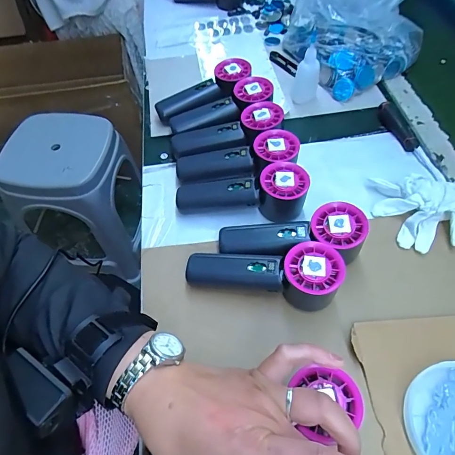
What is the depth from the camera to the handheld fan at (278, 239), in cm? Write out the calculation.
Edge pixels: (222, 228), (365, 240)
Actual size across the view ≈ 15.7 cm
Size in the image = √((365 - 222)² + (240 - 228)²) = 144 px
Focal length ≈ 350 px
Depth = focal length × actual size / size in the image = 350 × 15.7 / 144 = 38.2 cm
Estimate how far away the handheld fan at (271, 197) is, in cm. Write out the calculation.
Edge pixels: (176, 192), (307, 192)
Actual size across the view ≈ 16.1 cm
Size in the image = 307 - 176 = 131 px
Depth = focal length × actual size / size in the image = 350 × 16.1 / 131 = 43.0 cm
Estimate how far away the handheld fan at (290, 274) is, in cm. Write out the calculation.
Edge pixels: (191, 254), (338, 288)
Actual size across the view ≈ 15.7 cm
Size in the image = √((338 - 191)² + (288 - 254)²) = 151 px
Depth = focal length × actual size / size in the image = 350 × 15.7 / 151 = 36.4 cm
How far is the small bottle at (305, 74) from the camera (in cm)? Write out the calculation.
Edge pixels: (312, 44), (298, 104)
Actual size across the view ≈ 9.7 cm
Size in the image = √((312 - 298)² + (104 - 44)²) = 62 px
Depth = focal length × actual size / size in the image = 350 × 9.7 / 62 = 54.8 cm
